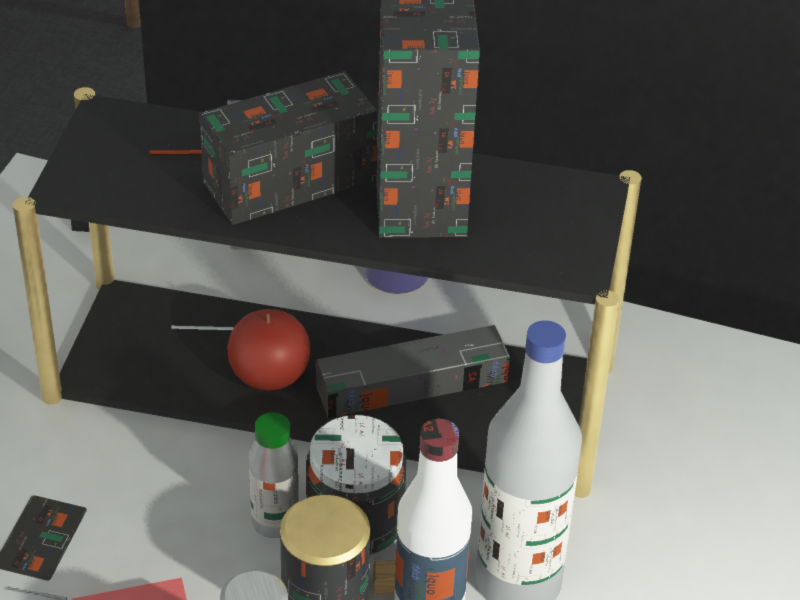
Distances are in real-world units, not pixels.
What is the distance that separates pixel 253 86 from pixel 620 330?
681 mm

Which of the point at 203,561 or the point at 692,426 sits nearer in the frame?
the point at 203,561

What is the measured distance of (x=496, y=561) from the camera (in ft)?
5.203

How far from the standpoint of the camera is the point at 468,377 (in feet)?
5.862

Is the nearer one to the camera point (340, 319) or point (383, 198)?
point (383, 198)

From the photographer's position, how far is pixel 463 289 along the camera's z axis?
1.915m

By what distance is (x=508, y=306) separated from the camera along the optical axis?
1.898m

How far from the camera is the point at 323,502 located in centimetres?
156.2

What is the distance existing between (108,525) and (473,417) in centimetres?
35.4

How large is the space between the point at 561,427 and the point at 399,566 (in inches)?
7.34

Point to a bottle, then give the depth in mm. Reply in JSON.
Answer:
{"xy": [529, 479], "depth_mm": 1501}

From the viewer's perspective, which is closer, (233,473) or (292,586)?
(292,586)

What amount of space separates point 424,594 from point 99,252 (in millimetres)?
530

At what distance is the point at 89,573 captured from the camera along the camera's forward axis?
1640 millimetres

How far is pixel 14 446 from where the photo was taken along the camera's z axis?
1.744 m

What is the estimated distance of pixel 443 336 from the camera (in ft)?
5.903

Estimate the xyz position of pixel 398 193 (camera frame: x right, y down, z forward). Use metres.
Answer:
(-0.001, -0.089, 1.571)

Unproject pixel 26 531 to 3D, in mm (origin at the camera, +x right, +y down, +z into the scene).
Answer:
(-332, 206, 1671)

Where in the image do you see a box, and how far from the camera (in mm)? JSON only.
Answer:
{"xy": [426, 117], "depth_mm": 1516}
